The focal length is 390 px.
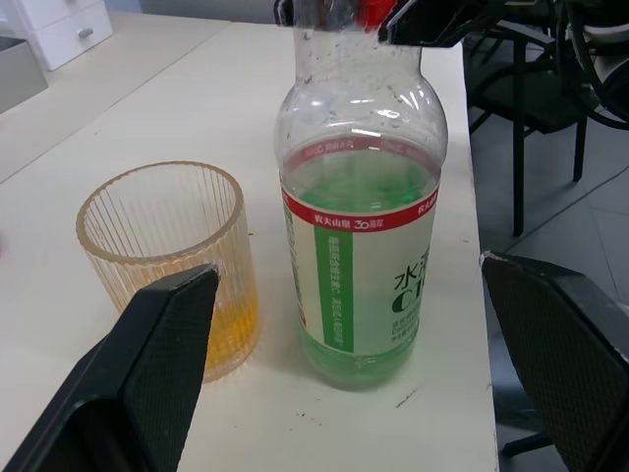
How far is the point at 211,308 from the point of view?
3.76 inches

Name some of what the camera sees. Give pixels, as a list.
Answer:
- glass (166,262)
- juice bottle (359,198)

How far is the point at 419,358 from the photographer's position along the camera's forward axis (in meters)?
0.213

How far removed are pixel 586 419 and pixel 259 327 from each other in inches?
7.17

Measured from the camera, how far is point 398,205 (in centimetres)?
13.4

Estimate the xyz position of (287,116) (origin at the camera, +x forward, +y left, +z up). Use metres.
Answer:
(0.136, 0.007, 0.041)

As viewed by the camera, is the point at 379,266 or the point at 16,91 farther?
the point at 16,91

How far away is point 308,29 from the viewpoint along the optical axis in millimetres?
117

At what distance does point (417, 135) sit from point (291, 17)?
2.16 inches

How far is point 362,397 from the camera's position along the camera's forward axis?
0.197m

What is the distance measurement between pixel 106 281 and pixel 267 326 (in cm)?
10.2

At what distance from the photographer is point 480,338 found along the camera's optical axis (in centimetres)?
22.3

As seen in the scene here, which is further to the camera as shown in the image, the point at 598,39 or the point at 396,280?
the point at 598,39

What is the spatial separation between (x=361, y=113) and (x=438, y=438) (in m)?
0.155

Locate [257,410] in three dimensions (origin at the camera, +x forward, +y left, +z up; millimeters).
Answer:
(193, 25, -88)

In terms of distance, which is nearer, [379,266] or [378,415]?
[379,266]

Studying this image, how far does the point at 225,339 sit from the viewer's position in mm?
190

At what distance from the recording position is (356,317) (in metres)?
0.164
